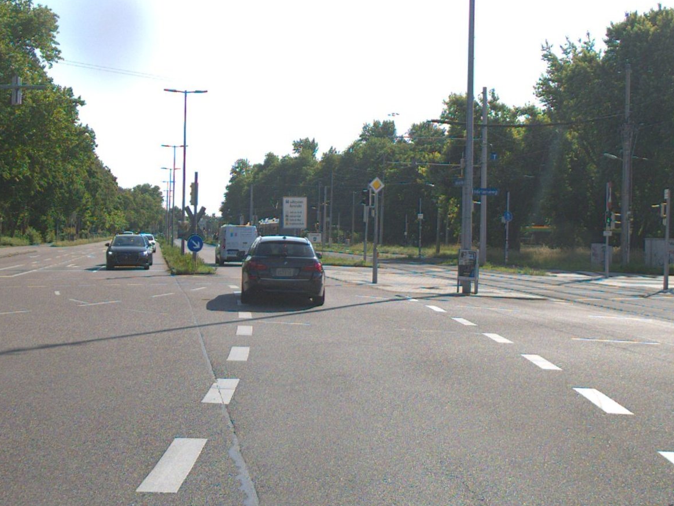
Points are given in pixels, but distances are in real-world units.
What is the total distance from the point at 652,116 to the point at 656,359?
6040cm

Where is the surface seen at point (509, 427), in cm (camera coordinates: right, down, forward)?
(144, 139, 799)

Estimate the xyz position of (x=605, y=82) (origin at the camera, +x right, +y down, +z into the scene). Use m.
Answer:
(20.70, -12.56, 73.12)

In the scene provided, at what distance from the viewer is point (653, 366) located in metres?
12.7

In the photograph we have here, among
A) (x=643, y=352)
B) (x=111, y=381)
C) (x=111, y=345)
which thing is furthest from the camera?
(x=643, y=352)

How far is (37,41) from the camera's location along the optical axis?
65.1m

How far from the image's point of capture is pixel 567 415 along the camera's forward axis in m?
8.65

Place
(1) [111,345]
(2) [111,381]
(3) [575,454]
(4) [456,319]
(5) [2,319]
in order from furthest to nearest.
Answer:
(4) [456,319]
(5) [2,319]
(1) [111,345]
(2) [111,381]
(3) [575,454]

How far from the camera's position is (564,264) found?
56.6 metres

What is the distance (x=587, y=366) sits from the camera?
12.3 metres

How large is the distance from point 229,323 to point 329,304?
5.56 meters

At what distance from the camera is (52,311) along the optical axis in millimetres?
18640

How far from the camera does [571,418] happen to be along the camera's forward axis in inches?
336

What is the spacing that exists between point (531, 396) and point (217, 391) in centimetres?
320

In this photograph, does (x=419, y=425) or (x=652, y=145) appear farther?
(x=652, y=145)

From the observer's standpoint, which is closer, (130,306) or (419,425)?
(419,425)

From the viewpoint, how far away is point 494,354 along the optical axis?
13208mm

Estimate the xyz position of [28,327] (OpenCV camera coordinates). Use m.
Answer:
(-5.14, 1.19, 15.32)

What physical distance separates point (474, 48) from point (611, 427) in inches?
843

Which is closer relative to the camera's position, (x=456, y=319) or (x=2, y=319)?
(x=2, y=319)

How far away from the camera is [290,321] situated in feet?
57.4

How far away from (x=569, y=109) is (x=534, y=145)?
4.06 meters

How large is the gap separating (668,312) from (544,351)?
11979mm
